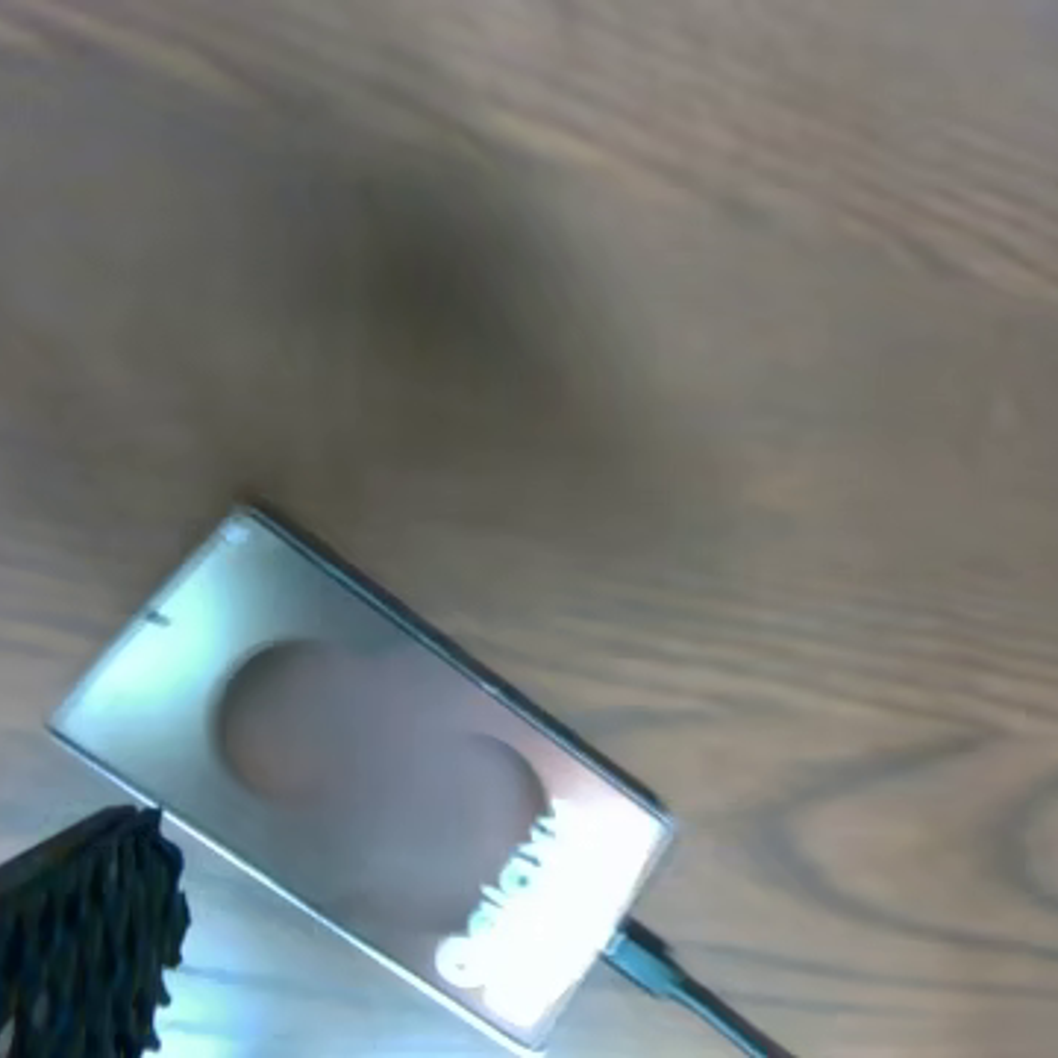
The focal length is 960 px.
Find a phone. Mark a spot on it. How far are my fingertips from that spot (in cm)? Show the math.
Where the fingertips would meet: pixel (648, 868), depth ≈ 9.5 cm
Phone: pixel (280, 706), depth ≈ 27.3 cm
Ahead = object depth − fingertip depth = 27.3 − 9.5 = 17.8 cm
Right of the fingertips ≈ -10.7 cm
Down from the fingertips ≈ 1.7 cm
Total distance = √(ahead² + right² + down²) = √(17.8² + (-10.7)² + 1.7²) = 20.8 cm
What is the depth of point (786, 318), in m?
0.358
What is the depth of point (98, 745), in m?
0.255
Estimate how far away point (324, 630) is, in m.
0.281
